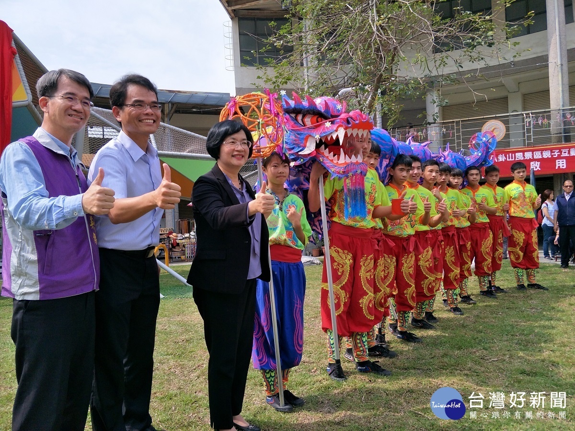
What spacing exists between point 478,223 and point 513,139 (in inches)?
373

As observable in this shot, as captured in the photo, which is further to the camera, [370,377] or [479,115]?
[479,115]

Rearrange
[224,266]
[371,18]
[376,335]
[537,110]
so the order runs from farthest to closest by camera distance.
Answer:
[537,110], [371,18], [376,335], [224,266]

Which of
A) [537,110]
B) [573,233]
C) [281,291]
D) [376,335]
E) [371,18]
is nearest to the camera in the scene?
[281,291]

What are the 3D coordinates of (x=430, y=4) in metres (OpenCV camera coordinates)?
(2.49, -3.69, 7.91)

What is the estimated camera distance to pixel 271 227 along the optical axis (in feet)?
10.7

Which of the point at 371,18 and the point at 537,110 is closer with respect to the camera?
the point at 371,18

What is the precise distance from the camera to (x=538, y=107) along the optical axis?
15.8 m

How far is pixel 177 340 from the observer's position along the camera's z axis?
15.8 feet

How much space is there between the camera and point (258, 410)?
3.04m

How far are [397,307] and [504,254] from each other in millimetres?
9001

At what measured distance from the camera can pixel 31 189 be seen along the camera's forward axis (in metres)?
1.76

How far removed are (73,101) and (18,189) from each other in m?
0.47

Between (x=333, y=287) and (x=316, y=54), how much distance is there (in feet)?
17.4

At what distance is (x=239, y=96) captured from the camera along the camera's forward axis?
310 centimetres

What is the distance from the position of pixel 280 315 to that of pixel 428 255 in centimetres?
239

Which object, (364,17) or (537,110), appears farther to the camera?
(537,110)

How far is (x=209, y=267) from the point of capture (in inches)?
96.1

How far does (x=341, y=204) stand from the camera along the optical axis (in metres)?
3.75

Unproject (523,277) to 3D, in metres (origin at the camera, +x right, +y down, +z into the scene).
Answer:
(3.78, 0.99, 7.26)

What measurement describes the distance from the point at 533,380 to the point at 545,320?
6.93 feet

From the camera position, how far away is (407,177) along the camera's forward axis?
4.61 metres

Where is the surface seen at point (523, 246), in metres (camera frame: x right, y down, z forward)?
(3.71, 0.49, 7.11)
